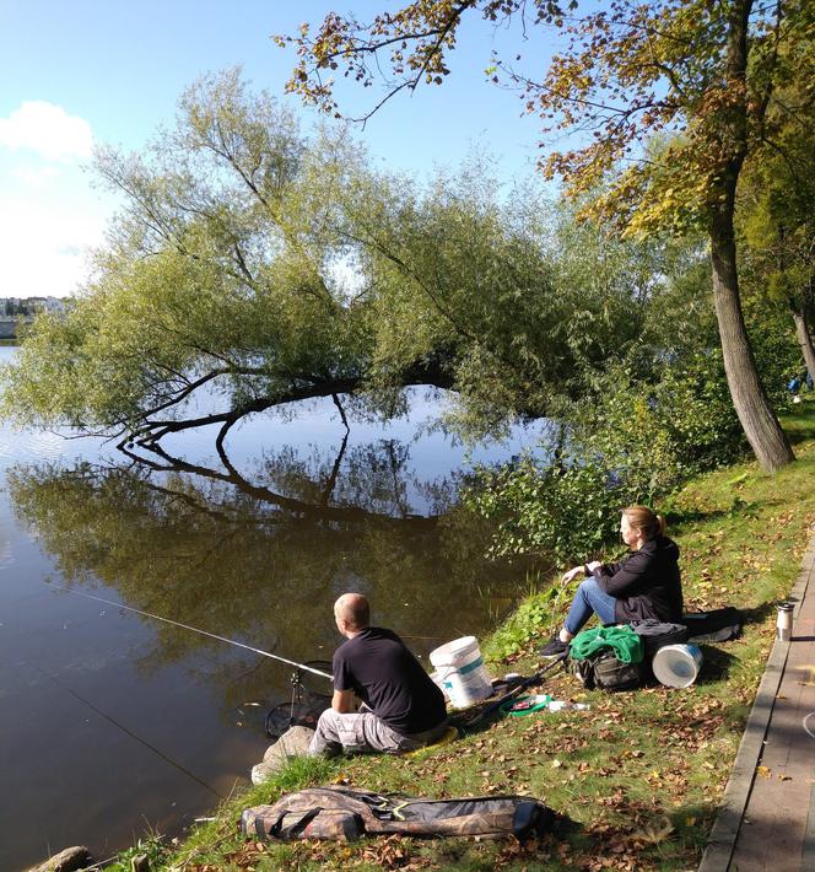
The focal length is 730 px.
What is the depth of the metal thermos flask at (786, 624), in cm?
498.4
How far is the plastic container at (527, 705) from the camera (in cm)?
505.1
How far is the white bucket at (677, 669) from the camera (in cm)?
480.5
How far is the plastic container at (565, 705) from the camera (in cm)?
487.5
